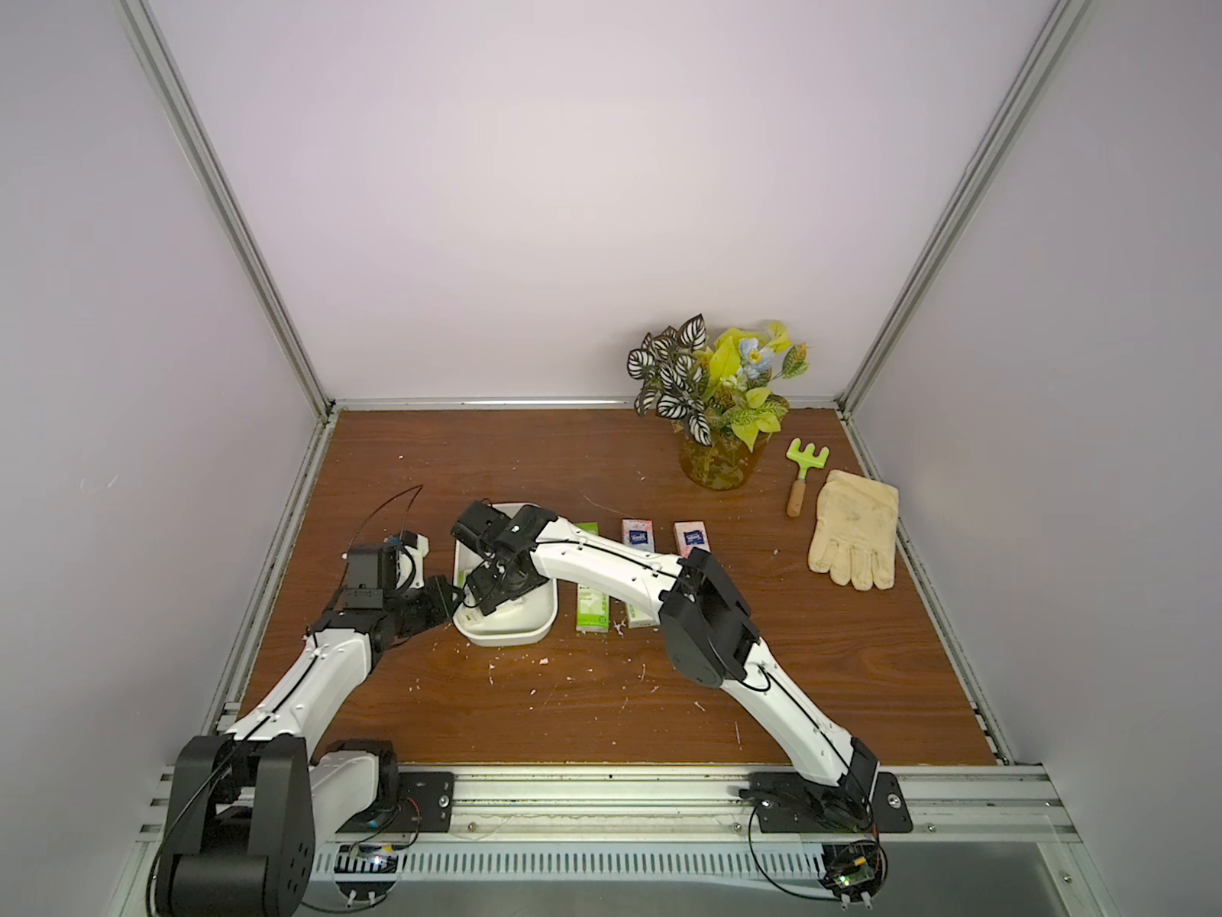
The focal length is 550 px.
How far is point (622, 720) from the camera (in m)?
0.819
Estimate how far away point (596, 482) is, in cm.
110.6
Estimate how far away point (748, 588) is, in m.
0.955
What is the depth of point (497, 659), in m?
0.880
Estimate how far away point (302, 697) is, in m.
0.501
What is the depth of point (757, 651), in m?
0.617
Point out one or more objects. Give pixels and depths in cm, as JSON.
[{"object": "potted artificial plant", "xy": [722, 400], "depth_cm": 93.0}]
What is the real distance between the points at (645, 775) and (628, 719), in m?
0.074
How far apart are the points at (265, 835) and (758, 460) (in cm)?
94.8
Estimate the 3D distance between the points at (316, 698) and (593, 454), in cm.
74.2
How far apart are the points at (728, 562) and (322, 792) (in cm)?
71.2
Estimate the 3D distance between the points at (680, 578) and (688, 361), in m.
0.461
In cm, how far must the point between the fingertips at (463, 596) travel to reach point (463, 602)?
2.3
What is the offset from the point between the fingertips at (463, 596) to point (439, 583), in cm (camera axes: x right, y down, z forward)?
-1.9, -4.3, -9.5
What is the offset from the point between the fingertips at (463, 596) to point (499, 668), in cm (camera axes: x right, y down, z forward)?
5.9, 11.0, -1.4
